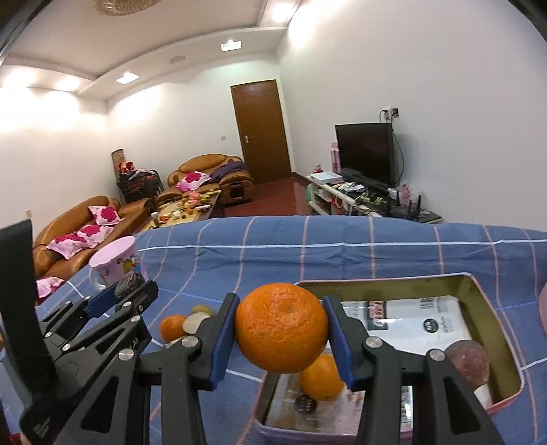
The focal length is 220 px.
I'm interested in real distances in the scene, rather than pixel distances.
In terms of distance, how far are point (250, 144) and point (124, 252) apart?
4.203 m

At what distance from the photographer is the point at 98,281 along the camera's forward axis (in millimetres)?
335

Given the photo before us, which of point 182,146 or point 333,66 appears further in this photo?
point 182,146

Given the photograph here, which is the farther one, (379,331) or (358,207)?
(358,207)

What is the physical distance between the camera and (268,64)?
369.6cm

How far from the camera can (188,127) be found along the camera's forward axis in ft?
12.598

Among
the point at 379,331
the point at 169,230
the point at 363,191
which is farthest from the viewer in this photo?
the point at 363,191

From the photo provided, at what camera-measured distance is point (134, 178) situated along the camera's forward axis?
347.1 cm

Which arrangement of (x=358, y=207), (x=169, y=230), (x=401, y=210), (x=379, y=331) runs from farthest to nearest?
1. (x=358, y=207)
2. (x=401, y=210)
3. (x=169, y=230)
4. (x=379, y=331)

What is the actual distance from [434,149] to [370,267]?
4.126 feet

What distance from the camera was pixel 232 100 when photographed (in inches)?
151.16

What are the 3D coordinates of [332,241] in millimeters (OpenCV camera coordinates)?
(76, 24, 277)

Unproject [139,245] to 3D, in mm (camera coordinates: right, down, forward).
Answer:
(-320, 49, 458)

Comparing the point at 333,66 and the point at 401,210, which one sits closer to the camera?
the point at 401,210

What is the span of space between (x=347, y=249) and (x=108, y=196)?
451.7cm

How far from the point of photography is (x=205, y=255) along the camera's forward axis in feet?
1.142

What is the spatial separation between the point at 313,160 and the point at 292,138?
45.79 inches

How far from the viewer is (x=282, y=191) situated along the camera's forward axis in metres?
3.751

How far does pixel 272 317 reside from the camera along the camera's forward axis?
0.089 metres

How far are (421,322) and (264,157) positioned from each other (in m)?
4.391

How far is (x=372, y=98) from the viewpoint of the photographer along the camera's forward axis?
1.468 m

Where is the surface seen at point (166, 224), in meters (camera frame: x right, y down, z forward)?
(-0.923, 0.001, 1.754)

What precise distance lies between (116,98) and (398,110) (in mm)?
4997
